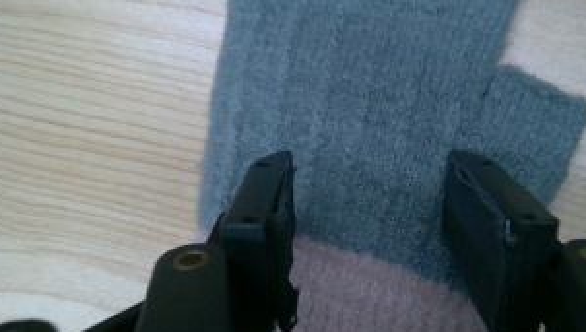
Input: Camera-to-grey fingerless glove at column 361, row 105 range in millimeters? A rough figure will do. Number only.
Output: 108
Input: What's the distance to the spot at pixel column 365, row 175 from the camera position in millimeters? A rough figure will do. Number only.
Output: 103
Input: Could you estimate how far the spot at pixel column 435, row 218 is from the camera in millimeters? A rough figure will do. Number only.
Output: 97
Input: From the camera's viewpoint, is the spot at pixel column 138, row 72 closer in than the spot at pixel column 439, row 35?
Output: No.
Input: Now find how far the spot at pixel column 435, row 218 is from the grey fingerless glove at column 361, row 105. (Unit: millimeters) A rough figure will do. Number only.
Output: 34
